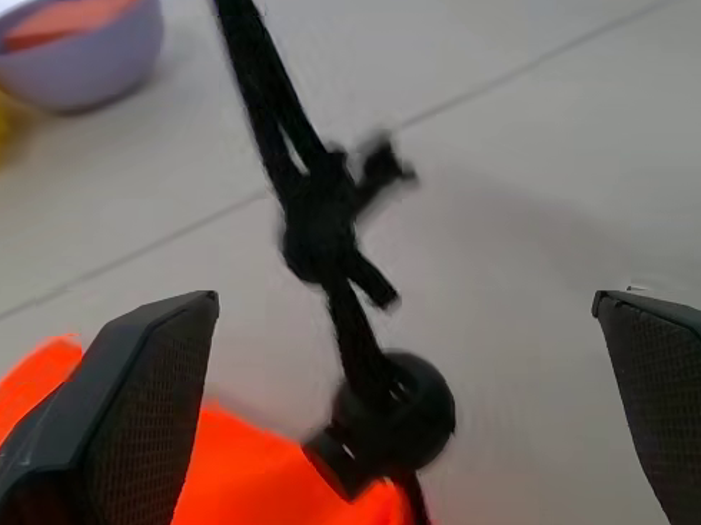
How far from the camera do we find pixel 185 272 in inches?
9.57

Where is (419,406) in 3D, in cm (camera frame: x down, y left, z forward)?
(2.7, -1.3, 10.4)

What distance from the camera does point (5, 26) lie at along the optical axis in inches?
16.06

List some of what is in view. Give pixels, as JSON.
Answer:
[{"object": "black cord", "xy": [292, 196]}]

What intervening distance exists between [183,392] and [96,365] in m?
0.018

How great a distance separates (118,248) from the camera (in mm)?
266

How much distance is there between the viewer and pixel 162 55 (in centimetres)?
43.8

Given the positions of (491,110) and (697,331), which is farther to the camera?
(491,110)

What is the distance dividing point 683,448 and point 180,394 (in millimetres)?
71

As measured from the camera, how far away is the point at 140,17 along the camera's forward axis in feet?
1.216

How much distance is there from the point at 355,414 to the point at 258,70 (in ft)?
0.204

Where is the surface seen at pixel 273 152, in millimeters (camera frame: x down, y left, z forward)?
(-19, 13, 97)

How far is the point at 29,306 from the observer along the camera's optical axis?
0.248 m

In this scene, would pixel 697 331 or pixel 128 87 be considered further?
pixel 128 87

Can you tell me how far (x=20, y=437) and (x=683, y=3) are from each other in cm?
40.4

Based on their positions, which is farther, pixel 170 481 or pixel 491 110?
pixel 491 110

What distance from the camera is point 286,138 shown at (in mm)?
96

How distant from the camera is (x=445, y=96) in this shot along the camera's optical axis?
12.13 inches
